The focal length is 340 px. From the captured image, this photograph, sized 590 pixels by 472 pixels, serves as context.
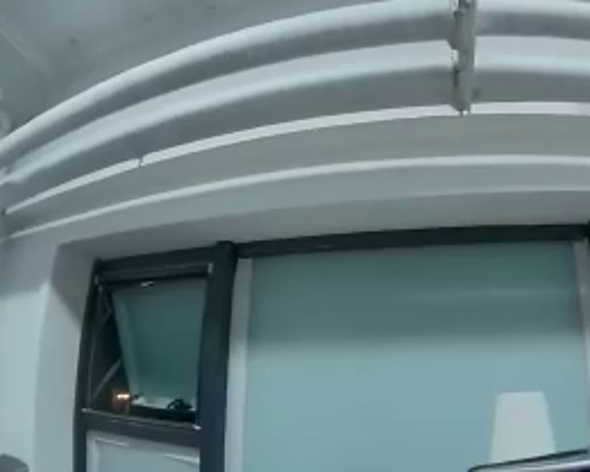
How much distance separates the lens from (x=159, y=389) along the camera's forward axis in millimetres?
1895

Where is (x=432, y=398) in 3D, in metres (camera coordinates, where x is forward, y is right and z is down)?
(1.158, 0.524, 0.629)

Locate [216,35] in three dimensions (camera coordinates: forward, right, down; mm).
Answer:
(1876, -458, -1113)

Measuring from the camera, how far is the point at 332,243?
1535mm

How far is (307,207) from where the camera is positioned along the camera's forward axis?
132.9 cm

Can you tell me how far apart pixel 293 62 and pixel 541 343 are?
4.543 ft

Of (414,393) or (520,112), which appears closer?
(520,112)

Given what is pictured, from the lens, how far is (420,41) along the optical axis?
2.798ft

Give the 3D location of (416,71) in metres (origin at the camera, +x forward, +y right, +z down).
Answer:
(0.963, 0.337, -0.503)

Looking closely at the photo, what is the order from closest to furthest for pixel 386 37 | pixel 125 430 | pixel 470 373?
pixel 386 37 < pixel 470 373 < pixel 125 430

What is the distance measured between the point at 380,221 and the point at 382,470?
1024 millimetres

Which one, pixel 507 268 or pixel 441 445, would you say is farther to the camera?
pixel 507 268

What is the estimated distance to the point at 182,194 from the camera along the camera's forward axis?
1598mm

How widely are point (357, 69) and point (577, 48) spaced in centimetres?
67.7

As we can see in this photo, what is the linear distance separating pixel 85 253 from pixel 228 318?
3.347 ft

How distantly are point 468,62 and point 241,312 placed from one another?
1353mm

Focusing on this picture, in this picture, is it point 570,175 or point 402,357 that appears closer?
point 570,175

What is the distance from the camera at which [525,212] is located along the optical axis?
3.779 ft

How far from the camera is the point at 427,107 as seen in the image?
3.658 feet

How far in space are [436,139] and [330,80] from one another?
1.440 ft

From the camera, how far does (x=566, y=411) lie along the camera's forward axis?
932 millimetres

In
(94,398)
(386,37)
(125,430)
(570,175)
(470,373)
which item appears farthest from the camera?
(94,398)

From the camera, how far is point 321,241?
1558 millimetres
